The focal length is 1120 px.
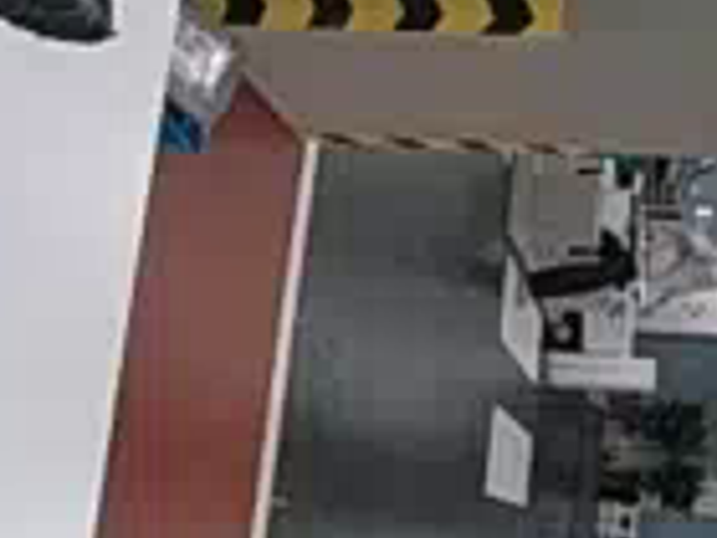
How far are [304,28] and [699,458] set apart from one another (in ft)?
39.923

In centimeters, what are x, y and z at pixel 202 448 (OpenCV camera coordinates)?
(-36.3, 43.5, 277.4)

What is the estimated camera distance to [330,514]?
3.752 meters

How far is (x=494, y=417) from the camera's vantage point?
263.27 inches

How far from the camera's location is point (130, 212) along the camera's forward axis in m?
0.580

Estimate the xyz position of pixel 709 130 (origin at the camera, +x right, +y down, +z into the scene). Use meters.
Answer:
(0.856, -0.339, 2.627)

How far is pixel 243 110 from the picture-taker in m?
2.938

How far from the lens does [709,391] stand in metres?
13.570

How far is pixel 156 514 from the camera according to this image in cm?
254.9

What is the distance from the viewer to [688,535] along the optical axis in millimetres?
13329

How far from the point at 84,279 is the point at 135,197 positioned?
0.191ft

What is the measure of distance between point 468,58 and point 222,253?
816mm

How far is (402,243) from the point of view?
175.52 inches

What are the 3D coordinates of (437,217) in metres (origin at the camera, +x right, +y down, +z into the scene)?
(0.371, -0.227, 5.020)

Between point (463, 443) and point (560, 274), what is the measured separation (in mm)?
2342

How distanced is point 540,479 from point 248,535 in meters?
6.325

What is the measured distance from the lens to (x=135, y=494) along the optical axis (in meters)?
2.458

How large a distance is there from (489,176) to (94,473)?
5721mm
